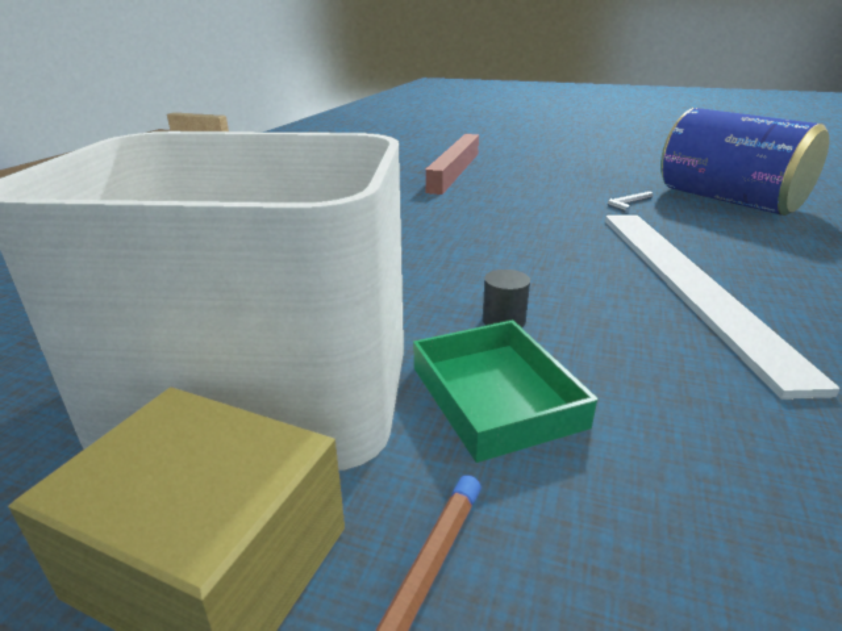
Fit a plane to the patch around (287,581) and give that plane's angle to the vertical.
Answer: 0°.
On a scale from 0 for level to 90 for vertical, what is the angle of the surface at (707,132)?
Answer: 49°.
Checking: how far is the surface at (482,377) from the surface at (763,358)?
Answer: 14.0 cm.
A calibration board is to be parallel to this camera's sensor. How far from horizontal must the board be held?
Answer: 60°.
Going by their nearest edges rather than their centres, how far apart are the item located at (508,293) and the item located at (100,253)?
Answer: 5.0 cm.
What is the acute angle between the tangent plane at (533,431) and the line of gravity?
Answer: 0°.
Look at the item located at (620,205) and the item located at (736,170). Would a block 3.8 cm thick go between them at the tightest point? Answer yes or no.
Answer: No.
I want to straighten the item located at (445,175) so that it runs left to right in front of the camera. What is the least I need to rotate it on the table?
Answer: 73°.
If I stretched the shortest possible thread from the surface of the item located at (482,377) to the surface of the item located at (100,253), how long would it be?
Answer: 0.6 cm.
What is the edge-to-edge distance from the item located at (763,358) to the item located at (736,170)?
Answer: 8.2 cm.
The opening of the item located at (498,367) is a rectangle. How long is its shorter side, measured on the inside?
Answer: 5.1 cm.
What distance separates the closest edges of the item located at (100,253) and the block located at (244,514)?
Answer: 0.5 cm.
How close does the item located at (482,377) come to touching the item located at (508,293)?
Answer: 1.5 cm.
